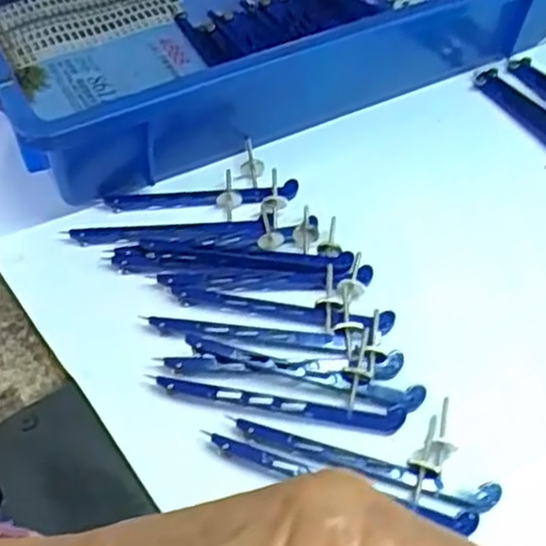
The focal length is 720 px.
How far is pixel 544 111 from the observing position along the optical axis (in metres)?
0.515

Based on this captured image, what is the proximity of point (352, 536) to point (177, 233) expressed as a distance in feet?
0.985

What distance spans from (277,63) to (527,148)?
18.1 centimetres

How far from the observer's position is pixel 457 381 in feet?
1.582

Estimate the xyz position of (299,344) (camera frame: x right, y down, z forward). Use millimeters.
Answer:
(13, 37, 379)

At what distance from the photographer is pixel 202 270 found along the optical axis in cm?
40.4

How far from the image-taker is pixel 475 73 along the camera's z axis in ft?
1.750

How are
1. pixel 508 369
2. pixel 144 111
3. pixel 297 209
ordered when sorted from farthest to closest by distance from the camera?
pixel 508 369 > pixel 297 209 > pixel 144 111

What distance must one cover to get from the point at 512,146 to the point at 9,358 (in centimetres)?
34.0

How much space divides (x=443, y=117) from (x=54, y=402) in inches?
12.44

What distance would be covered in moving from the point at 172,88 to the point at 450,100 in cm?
21.6

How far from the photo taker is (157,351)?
1.213 ft

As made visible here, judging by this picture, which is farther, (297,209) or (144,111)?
(297,209)

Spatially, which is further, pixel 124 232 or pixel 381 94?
pixel 381 94

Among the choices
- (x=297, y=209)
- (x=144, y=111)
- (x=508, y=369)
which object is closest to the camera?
(x=144, y=111)

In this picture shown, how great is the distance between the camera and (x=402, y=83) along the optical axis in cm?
50.5

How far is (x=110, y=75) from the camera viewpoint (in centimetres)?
53.6

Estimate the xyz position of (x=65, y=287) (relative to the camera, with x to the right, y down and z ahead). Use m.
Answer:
(-0.119, 0.008, 0.404)

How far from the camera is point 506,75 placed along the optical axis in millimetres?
535

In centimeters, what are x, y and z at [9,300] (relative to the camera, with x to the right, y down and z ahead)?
(-14.9, 1.5, 39.5)

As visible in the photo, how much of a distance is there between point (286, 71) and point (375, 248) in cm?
12.1

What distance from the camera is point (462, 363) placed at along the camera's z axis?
482mm

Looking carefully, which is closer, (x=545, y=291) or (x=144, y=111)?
(x=144, y=111)
